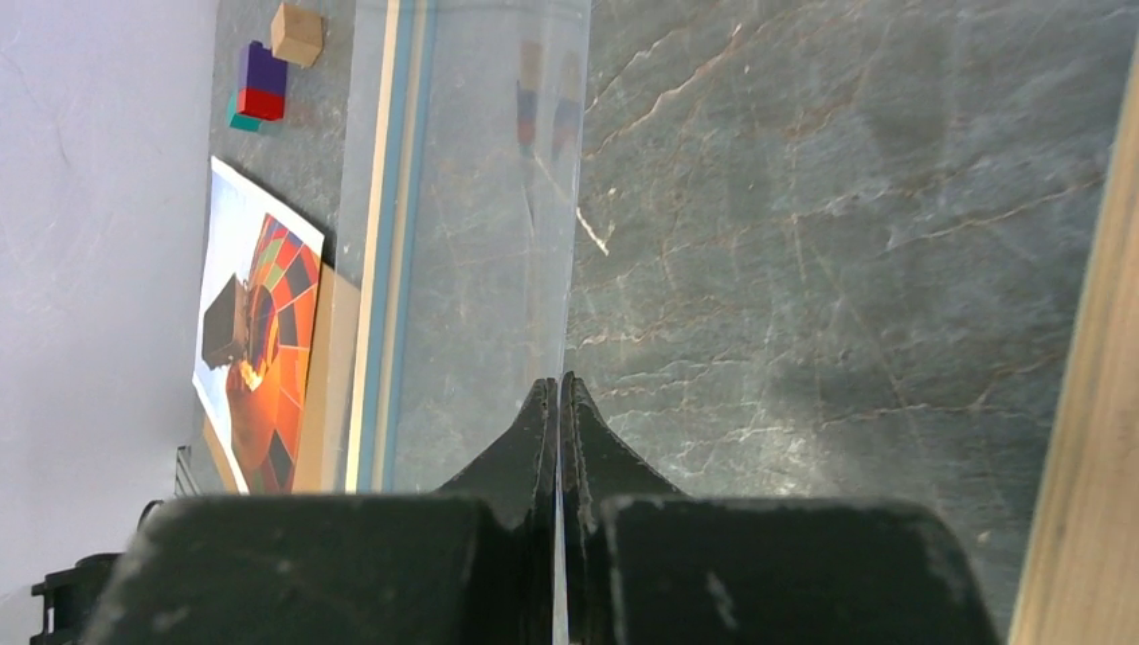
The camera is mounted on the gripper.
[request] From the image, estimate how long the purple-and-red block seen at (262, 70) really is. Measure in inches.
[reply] approximately 2.4 inches
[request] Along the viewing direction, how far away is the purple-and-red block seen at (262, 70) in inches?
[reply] approximately 20.1 inches
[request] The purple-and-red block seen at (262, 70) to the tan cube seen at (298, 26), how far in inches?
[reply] approximately 3.6 inches
